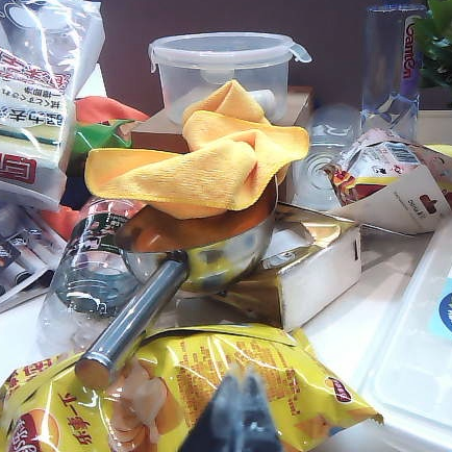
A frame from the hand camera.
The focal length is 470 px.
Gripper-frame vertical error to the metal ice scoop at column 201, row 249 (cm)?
10.4 centimetres down.
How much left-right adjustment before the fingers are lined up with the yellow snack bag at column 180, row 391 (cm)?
4.3 centimetres to the left.
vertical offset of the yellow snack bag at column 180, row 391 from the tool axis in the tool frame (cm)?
12.4 centimetres down.
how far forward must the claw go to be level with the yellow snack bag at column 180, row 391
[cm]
9.0 centimetres.
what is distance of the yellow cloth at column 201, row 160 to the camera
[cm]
37.7 centimetres.
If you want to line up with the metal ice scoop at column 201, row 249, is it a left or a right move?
Left.
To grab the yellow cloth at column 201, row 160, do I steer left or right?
Left.
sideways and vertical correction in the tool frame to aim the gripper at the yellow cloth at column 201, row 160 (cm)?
6.0 centimetres to the left / 8.8 centimetres down.
